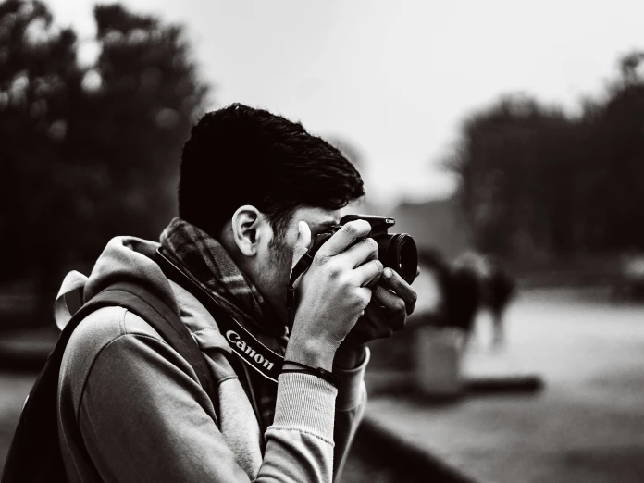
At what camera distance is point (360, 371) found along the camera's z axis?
6.00 feet

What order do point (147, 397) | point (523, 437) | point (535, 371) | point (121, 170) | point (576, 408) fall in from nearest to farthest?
point (147, 397) → point (523, 437) → point (576, 408) → point (535, 371) → point (121, 170)

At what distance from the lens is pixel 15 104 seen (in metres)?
10.5

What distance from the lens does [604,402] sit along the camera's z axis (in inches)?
363

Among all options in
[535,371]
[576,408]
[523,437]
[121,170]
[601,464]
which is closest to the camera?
[601,464]

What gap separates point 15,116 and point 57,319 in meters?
10.3

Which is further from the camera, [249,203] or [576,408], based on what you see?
[576,408]

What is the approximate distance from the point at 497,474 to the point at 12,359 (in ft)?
38.0

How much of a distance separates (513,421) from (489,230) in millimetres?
45177

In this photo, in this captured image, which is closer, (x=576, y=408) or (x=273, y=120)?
(x=273, y=120)

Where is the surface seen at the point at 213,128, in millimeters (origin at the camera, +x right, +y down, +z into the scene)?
(-234, -244, 1651)

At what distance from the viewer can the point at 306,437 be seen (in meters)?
1.34

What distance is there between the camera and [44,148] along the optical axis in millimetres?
16271

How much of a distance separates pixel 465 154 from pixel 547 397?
49589 mm

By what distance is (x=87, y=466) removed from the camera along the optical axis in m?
1.36

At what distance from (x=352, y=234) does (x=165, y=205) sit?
27547 mm

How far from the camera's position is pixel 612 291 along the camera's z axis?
112 ft

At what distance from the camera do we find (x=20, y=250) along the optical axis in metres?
19.2

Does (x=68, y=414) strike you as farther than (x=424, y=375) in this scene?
No

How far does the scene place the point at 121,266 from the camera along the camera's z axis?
1506mm

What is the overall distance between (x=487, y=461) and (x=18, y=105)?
26.6 ft

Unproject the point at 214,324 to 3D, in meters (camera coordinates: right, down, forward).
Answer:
(-0.22, 0.17, 1.55)

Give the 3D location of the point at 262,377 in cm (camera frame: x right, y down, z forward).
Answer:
(-12, 28, 157)
